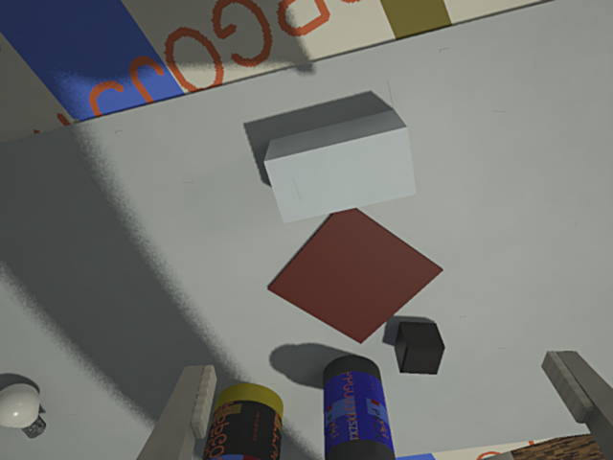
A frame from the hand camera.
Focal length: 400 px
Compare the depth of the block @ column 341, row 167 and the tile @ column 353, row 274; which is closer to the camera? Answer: The block
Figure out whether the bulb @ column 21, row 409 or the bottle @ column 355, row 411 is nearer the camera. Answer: The bottle
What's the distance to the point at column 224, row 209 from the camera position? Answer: ~23.6 cm
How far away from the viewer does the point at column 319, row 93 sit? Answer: ~20.3 cm
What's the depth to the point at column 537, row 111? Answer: ~20.5 cm
